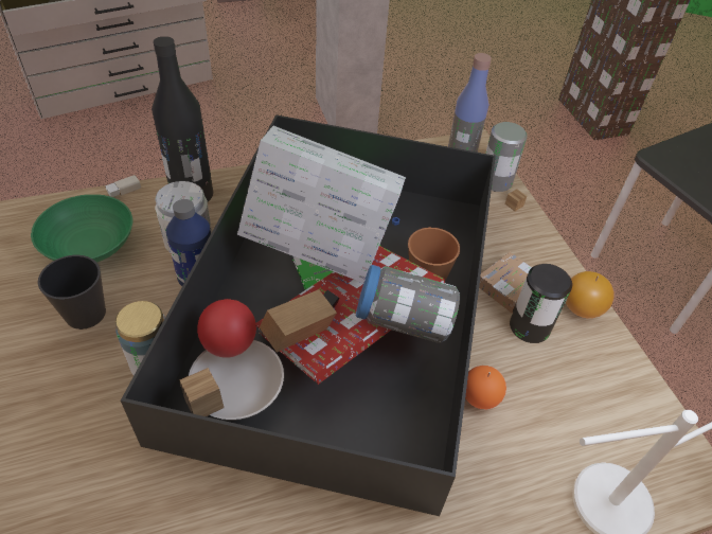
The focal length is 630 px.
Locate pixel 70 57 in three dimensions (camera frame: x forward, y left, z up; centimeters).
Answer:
(252.7, 112.1, 82.2)

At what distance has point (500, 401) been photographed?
88.0 centimetres

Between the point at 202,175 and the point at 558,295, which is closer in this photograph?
the point at 558,295

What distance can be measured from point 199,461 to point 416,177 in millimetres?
627

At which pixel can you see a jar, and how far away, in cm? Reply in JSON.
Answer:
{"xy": [408, 303], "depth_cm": 84.3}

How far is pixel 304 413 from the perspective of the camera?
88.5 centimetres

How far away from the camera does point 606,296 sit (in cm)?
98.0

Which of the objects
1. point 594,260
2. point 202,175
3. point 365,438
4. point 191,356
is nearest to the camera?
point 365,438

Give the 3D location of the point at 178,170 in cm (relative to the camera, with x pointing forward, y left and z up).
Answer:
(108.6, 30.1, 16.4)

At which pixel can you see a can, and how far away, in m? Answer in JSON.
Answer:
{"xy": [540, 302], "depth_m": 0.912}

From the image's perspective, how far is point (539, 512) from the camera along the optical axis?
2.659 ft

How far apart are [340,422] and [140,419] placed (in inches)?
10.31

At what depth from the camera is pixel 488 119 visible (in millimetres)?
2830

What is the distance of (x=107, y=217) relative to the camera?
3.618 feet

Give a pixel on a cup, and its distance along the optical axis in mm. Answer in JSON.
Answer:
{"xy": [433, 250], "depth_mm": 1054}

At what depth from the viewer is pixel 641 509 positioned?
80.5cm

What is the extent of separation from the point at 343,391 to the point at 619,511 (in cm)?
39.4

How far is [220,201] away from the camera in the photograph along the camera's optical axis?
116.5cm

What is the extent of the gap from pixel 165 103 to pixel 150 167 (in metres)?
1.57

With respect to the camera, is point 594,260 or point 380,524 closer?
point 380,524
